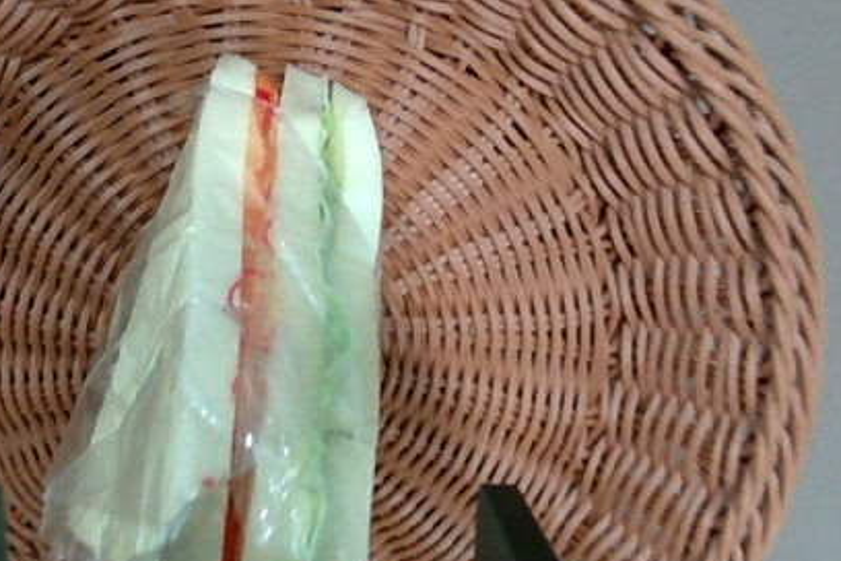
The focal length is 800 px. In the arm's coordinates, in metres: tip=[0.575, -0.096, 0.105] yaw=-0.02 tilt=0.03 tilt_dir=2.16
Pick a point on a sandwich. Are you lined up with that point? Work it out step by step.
Sandwich: at (250, 374)
Spot straight below the gripper: (247, 495)
Error right in the picture: about 0.000 m
Error up in the picture: about 0.025 m
Picture right, in the arm's axes = (cos(yaw), sin(yaw)) = (cos(-0.02), sin(-0.02)) = (1.000, -0.020)
Picture up, in the arm's axes = (-sin(yaw), cos(yaw)) = (0.020, 1.000)
Move = error right * picture right + error up * picture up = 0.000 * (1.000, -0.020) + 0.025 * (0.020, 1.000) = (0.001, 0.025) m
New position = tip + move = (0.575, -0.096) + (0.001, 0.025) = (0.576, -0.071) m
Length of the move = sqrt(0.001^2 + 0.025^2) = 0.025 m
Lined up (within 0.02 m)? 0.025 >= 0.02, so no
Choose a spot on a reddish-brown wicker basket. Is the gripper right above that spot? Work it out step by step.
Reddish-brown wicker basket: at (611, 147)
Spot straight below the gripper: (247, 495)
Error right in the picture: about 0.101 m
Error up in the picture: about 0.068 m
Picture right, in the arm's axes = (cos(yaw), sin(yaw)) = (cos(-0.02), sin(-0.02)) = (1.000, -0.020)
Picture up, in the arm's axes = (-sin(yaw), cos(yaw)) = (0.020, 1.000)
Move = error right * picture right + error up * picture up = 0.101 * (1.000, -0.020) + 0.068 * (0.020, 1.000) = (0.102, 0.066) m
New position = tip + move = (0.575, -0.096) + (0.102, 0.066) = (0.677, -0.030) m
Length of the move = sqrt(0.102^2 + 0.066^2) = 0.121 m
Lined up (within 0.02 m)? 0.121 >= 0.02, so no
